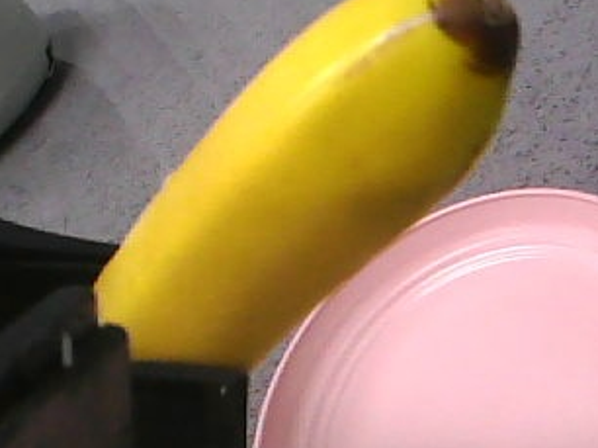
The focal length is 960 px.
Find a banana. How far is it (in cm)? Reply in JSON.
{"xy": [372, 116], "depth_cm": 14.7}
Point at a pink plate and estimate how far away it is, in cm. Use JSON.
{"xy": [458, 425], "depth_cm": 39.7}
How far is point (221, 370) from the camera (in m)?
0.17
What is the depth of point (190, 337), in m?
0.16
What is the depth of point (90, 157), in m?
0.74
